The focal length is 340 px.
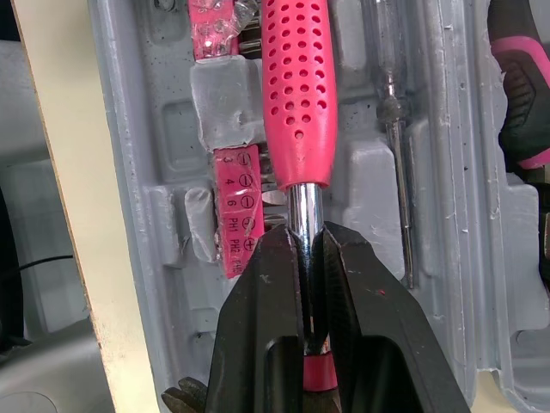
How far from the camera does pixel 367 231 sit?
11.4 cm

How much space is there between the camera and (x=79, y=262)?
146 mm

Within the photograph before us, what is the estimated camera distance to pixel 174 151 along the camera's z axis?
128mm

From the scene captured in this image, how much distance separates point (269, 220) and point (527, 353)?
100 mm

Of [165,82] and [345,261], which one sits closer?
[345,261]

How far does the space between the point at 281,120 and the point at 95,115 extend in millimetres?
86

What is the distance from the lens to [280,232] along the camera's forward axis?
9.2 centimetres

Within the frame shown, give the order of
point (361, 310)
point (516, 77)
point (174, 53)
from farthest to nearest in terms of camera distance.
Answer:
point (174, 53)
point (516, 77)
point (361, 310)

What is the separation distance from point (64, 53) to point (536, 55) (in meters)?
0.170

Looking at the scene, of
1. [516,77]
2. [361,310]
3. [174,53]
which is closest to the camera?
[361,310]

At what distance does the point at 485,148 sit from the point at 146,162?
0.118m

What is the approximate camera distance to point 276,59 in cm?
10.0

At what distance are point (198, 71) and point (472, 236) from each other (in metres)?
0.106

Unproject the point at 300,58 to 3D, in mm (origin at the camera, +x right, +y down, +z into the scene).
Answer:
(7, -45, 98)

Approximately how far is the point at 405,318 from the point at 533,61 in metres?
0.095

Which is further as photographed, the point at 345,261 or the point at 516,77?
the point at 516,77

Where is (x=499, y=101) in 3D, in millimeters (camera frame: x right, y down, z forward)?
(71, -34, 105)

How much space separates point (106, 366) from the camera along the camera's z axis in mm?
149

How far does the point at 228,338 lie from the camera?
0.060 metres

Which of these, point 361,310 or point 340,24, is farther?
point 340,24

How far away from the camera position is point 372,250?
0.249 ft

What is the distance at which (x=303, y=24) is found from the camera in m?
0.099

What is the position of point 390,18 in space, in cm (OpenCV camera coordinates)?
(3.8, -6.2, 10.8)
